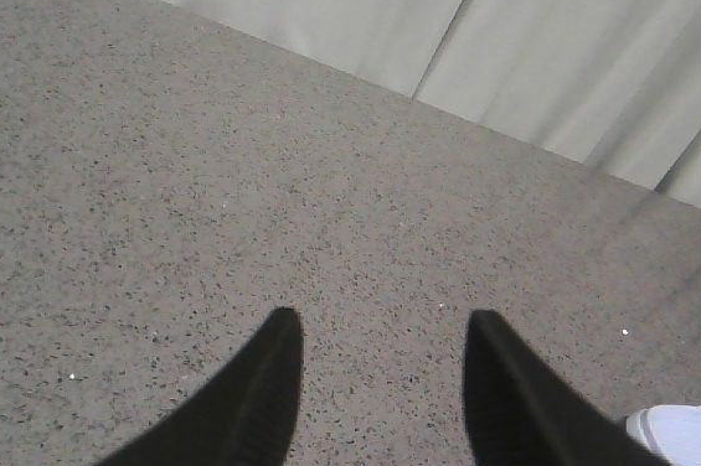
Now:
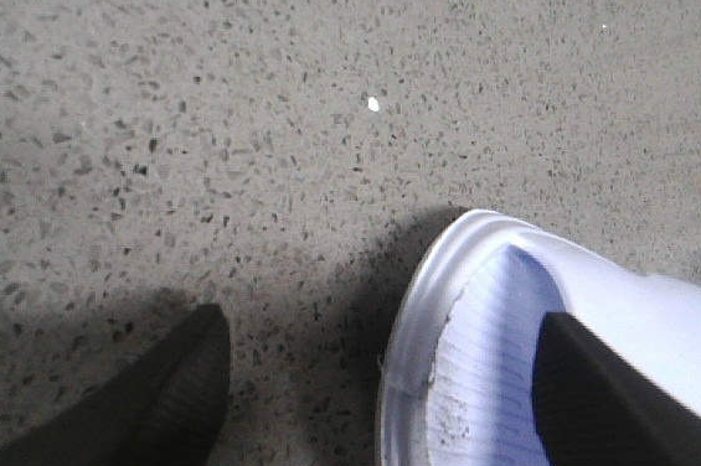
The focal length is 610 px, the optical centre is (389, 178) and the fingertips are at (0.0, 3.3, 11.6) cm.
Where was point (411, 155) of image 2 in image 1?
[309, 457]
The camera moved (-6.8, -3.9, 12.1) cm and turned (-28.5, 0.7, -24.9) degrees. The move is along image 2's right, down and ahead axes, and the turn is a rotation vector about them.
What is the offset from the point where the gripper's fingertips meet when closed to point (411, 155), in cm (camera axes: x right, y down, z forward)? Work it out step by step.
In image 1: (309, 457)
Lens distortion: small
Without the rotation = (309, 457) rotated by (28.5, -0.7, 24.9) degrees = (269, 90)
Shift in x = 269 - 411 = -142 px
Pixels from centre = 269 - 389 = -120 px
Depth = (focal length · move right - pixels from centre · move ahead) / shift = (610 · (-6.8) - (-120) · 12.1) / (-142) = (-4148 - (-1452)) / (-142) = -2696 / (-142) = 19.0 cm
Right of the camera = (x - centre x) · depth / focal length = (411 - 389) · 19.0 / 610 = 0.7 cm
Down from the camera = (y - centre y) · depth / focal length = (155 - 178) · 19.0 / 610 = -0.7 cm
Offset = (right, down, depth) - fingertips = (0.7, -0.7, 19.0) - (0.0, 3.3, 11.6) = (0.7, -4.0, 7.4) cm
Between the fingers? no
